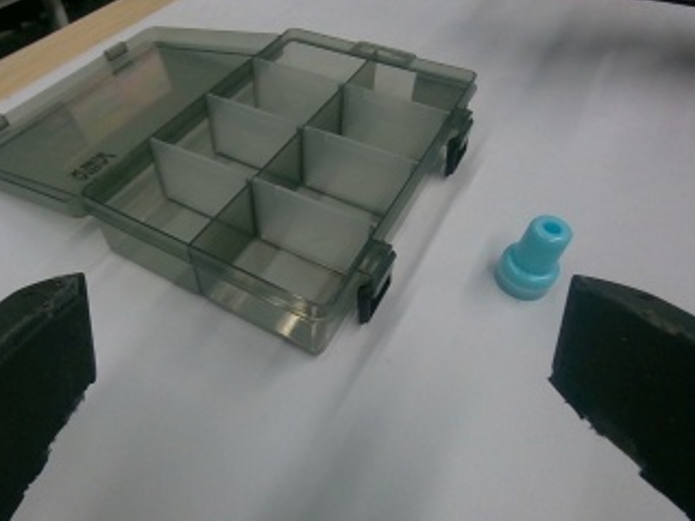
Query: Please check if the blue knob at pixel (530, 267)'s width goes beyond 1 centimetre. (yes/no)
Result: yes
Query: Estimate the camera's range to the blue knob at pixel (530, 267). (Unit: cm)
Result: 21.5
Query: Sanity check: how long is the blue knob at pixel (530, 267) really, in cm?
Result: 4.0
